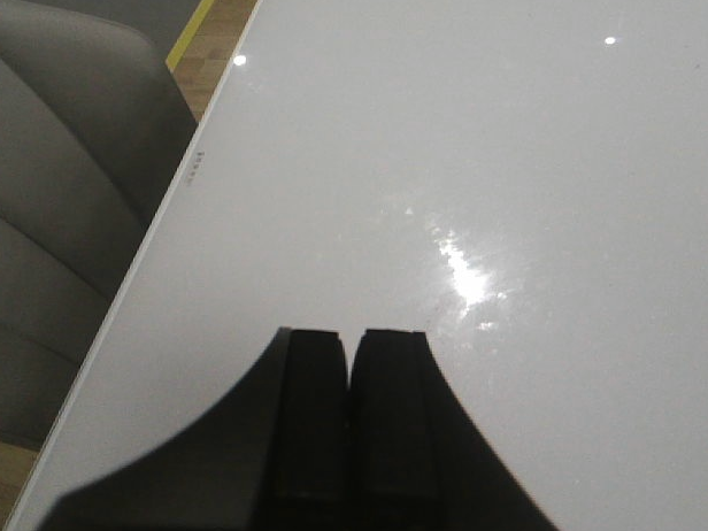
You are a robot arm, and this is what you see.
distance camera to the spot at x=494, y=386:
0.39 metres.
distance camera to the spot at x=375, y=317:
0.43 metres.
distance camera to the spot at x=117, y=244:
0.70 metres.
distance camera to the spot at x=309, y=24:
0.66 metres.
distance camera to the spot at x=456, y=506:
0.07 metres.
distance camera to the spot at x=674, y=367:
0.37 metres.
